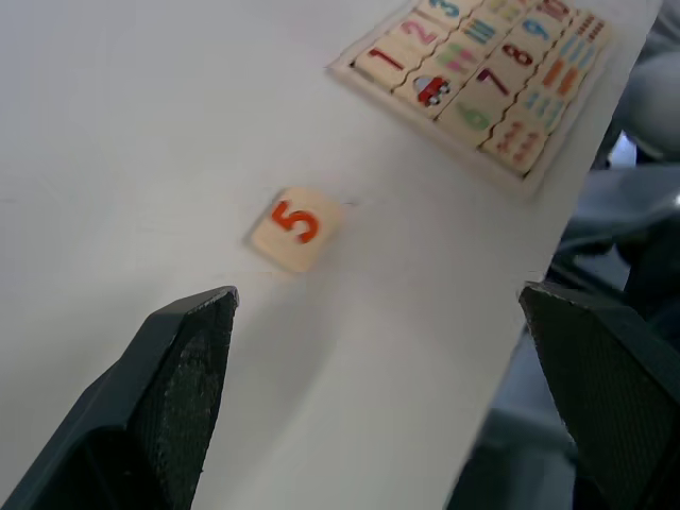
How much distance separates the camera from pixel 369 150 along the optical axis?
0.682 ft

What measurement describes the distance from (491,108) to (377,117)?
0.068 meters

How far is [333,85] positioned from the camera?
223 mm

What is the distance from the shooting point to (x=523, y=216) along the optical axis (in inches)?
8.29

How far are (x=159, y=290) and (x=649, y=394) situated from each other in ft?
0.485

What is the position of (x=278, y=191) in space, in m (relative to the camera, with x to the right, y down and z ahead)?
(-0.027, -0.028, 0.186)

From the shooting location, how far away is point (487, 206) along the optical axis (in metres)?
0.208

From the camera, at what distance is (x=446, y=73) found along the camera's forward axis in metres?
0.239

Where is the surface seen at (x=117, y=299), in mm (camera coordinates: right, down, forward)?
(-81, 16, 151)

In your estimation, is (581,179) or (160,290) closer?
(160,290)

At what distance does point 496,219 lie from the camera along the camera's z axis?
20.6cm

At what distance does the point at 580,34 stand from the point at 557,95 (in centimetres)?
7.7

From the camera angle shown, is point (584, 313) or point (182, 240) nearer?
point (584, 313)

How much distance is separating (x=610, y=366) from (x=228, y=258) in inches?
5.28

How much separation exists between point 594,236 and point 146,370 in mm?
515

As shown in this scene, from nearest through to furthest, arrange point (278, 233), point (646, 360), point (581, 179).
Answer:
point (646, 360), point (278, 233), point (581, 179)

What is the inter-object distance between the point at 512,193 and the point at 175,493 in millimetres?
200

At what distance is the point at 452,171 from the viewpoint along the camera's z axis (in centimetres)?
21.4

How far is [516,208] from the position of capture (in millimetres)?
212

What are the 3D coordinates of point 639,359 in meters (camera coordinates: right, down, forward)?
(0.047, 0.016, 0.064)

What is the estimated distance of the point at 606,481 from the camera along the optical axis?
0.069m

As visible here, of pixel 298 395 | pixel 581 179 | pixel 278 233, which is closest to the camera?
pixel 298 395

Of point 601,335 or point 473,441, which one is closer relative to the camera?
point 601,335
